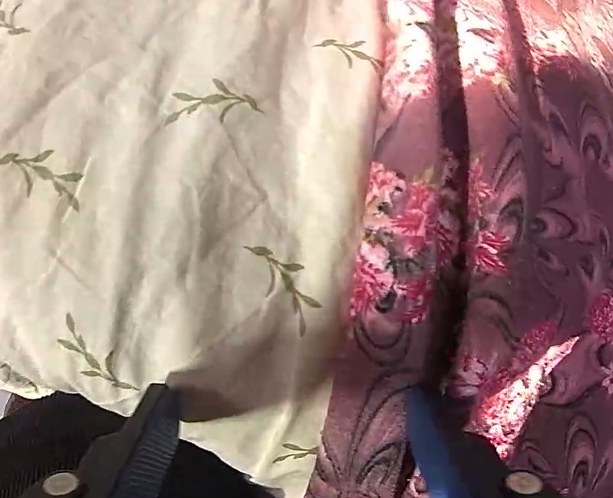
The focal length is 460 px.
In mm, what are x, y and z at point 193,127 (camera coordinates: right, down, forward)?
(-30, -33, 120)

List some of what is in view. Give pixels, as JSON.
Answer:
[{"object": "purple floral garment", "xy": [556, 200]}]

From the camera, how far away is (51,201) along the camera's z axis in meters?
0.108

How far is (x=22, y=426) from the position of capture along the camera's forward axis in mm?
133

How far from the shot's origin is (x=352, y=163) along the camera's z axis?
13.3cm

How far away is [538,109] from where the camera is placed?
163 millimetres

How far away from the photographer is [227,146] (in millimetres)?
123

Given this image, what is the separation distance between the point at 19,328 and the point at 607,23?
0.380 metres

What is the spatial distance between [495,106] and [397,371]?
88 millimetres

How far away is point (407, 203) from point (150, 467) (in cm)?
9.3

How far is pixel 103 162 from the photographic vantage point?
0.112m

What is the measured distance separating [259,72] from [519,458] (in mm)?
141

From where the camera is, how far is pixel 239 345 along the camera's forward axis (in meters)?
0.121

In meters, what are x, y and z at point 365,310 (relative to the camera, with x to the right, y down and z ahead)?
(0.016, 0.017, 0.124)

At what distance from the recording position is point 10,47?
0.106m
